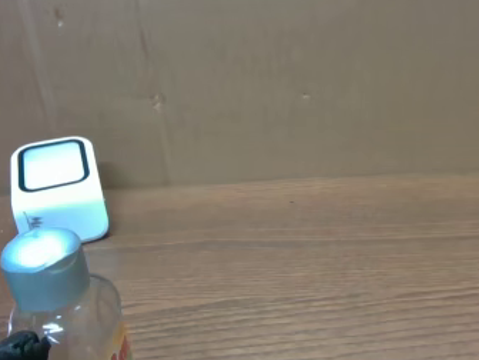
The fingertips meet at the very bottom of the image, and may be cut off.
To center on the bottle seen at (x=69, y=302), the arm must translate left.
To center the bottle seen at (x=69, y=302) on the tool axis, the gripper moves 9.2 cm left and 5.0 cm down.
